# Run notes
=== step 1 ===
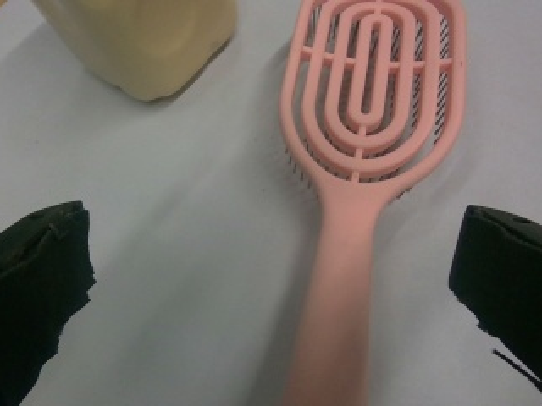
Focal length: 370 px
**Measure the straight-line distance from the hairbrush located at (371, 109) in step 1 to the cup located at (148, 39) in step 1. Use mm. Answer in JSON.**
{"value_mm": 104}

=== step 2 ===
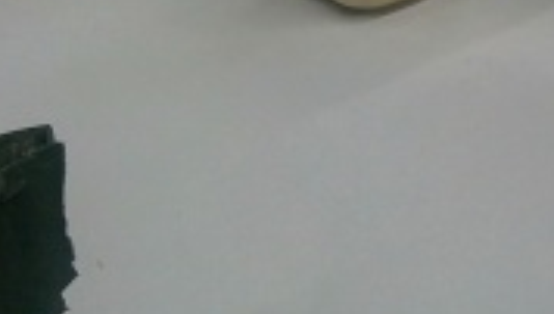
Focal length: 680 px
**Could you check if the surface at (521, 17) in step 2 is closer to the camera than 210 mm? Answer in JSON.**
{"value": false}

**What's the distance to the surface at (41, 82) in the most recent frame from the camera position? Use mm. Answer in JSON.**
{"value_mm": 308}

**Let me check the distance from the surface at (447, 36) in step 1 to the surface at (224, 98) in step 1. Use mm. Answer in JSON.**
{"value_mm": 110}

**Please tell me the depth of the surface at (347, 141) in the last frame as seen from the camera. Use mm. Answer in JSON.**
{"value_mm": 245}

